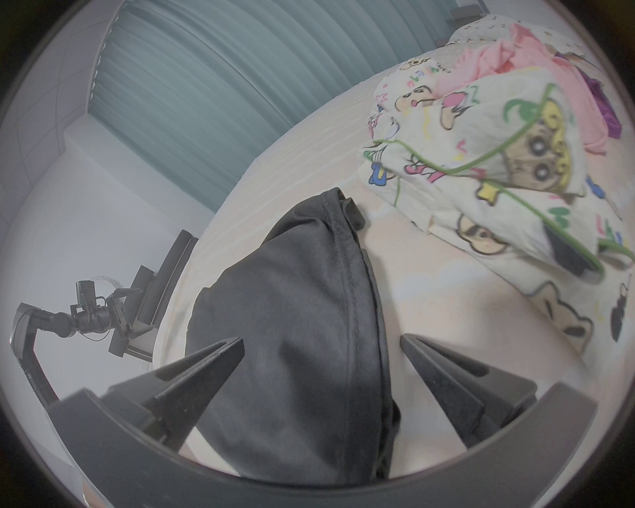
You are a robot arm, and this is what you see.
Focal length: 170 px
Between the spot at pixel 444,154 and the spot at pixel 310,134, the one that comes first in depth is the spot at pixel 444,154.
Of the spot at pixel 193,151 and the spot at pixel 458,247, nearest the camera position is the spot at pixel 458,247.
Between the spot at pixel 182,200 and the spot at pixel 175,146, the more distant from the lens is the spot at pixel 182,200.
